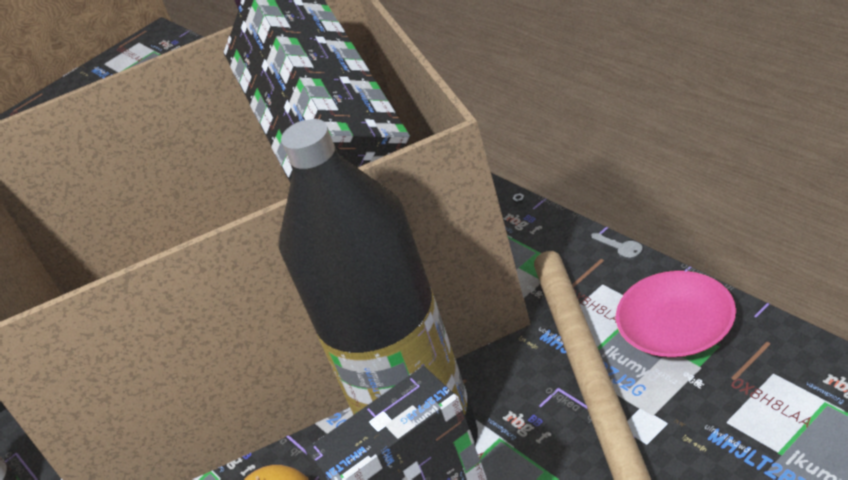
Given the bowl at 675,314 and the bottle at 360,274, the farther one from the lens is the bowl.
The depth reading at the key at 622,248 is 38.2in.
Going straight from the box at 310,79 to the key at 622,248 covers 12.8in.
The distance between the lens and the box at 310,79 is 33.3in.
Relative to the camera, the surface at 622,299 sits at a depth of 35.5in.
